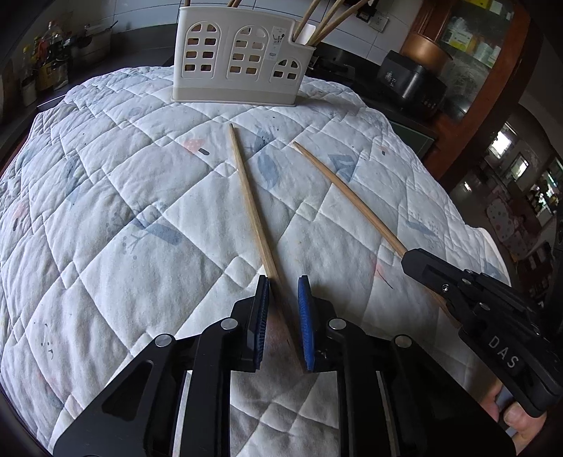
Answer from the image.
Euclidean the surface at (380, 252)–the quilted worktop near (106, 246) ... 9 in
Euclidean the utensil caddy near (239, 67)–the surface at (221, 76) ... 1 in
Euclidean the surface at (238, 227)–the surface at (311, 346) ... 4 in
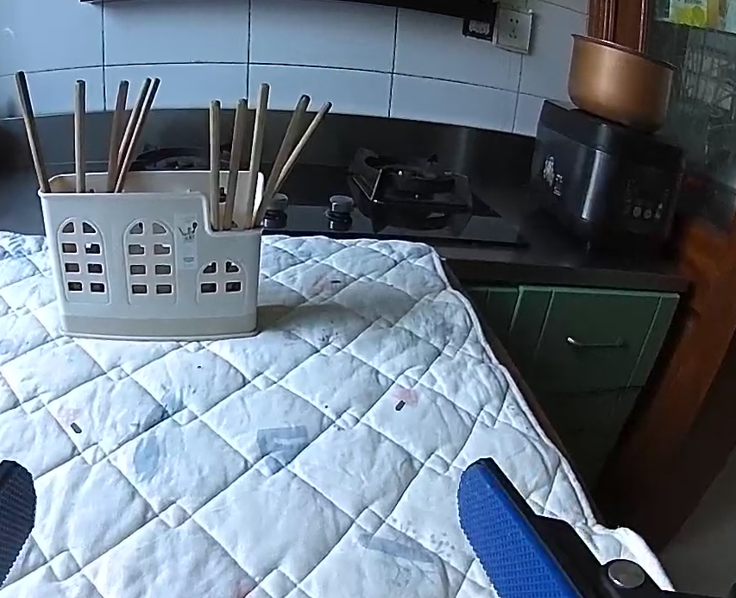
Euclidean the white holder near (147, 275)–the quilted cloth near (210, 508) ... 9 in
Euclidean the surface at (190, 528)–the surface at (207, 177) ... 12 in
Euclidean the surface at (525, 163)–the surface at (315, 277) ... 36 in
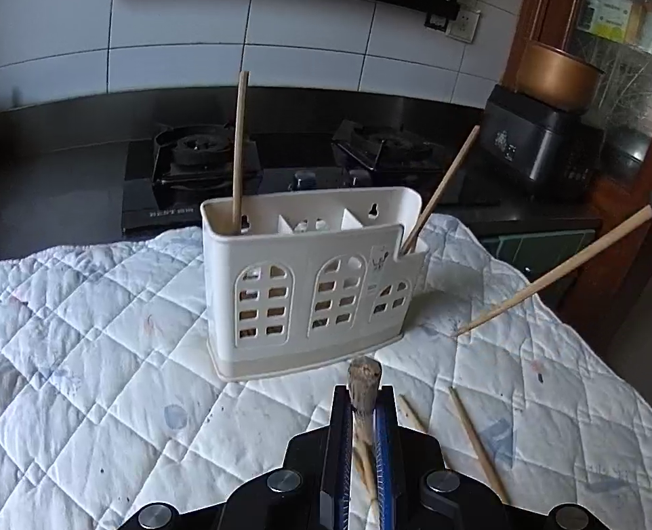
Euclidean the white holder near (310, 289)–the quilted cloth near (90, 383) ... 9 in
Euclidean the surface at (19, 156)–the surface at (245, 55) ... 24 in
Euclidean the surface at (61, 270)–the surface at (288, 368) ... 12 in
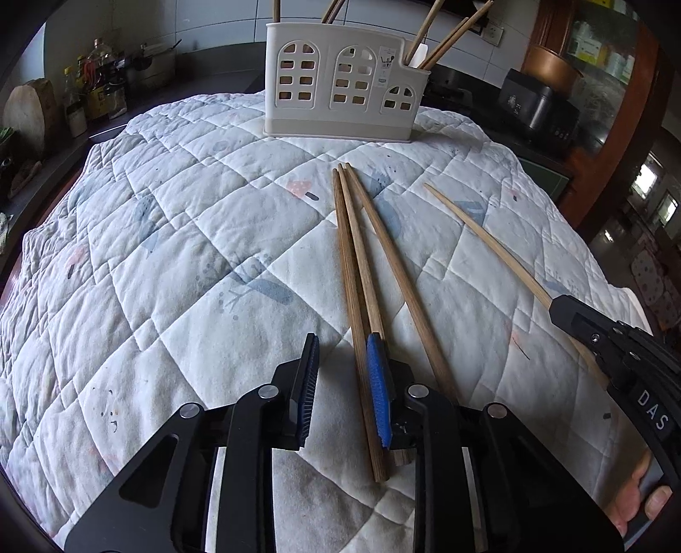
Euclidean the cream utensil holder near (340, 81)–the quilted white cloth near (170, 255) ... 10 in
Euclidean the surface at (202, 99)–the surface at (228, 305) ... 19 in
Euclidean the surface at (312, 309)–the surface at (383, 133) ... 10 in
